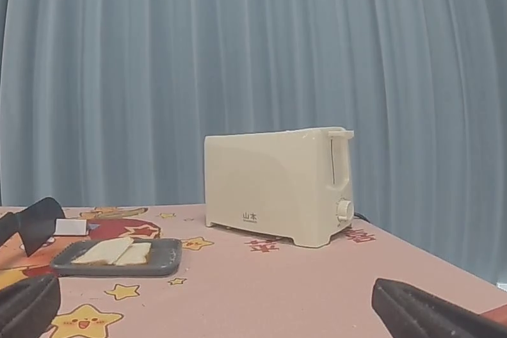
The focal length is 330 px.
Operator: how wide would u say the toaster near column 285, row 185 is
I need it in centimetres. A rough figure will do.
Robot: approximately 15 centimetres
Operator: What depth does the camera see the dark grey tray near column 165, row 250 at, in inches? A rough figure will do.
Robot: approximately 16 inches
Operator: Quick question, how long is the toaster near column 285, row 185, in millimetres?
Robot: approximately 232 millimetres
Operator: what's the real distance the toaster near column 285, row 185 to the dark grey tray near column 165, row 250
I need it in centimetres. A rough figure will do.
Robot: approximately 18 centimetres
